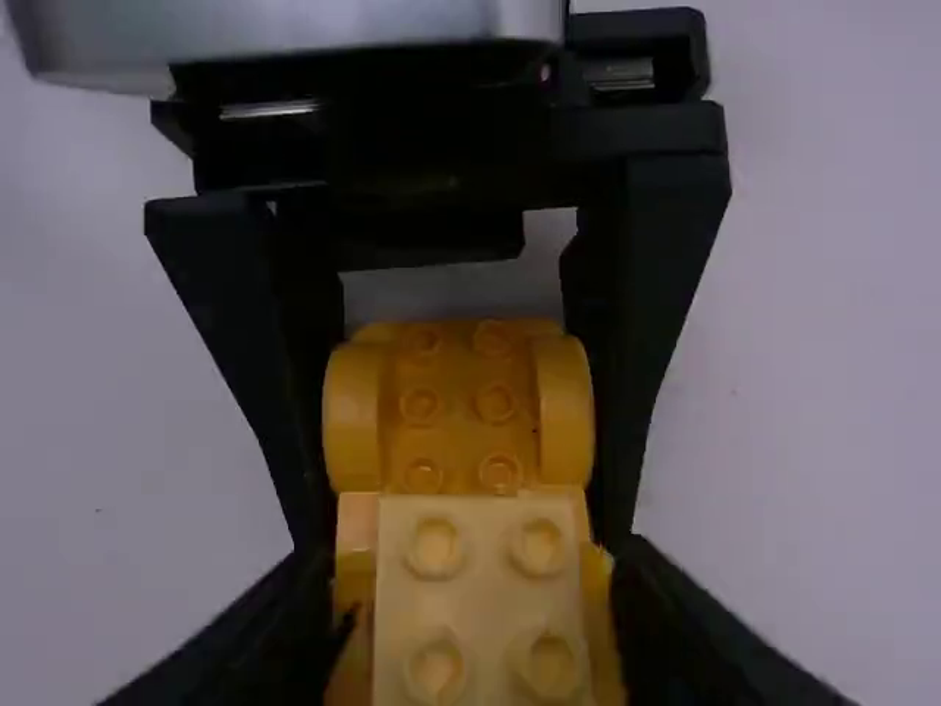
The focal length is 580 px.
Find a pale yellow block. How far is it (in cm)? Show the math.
Location: (491, 594)
Opposite edges: (377, 600), (582, 600)
Apparent size = 582 - 377 = 205 px
Actual size ~ 3.1 cm
Distance from the camera = focal length * actual size / apparent size = 580 * 3.1 / 205 = 8.8 cm
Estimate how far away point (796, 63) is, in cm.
21.9
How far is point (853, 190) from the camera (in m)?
0.18
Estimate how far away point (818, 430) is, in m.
0.14
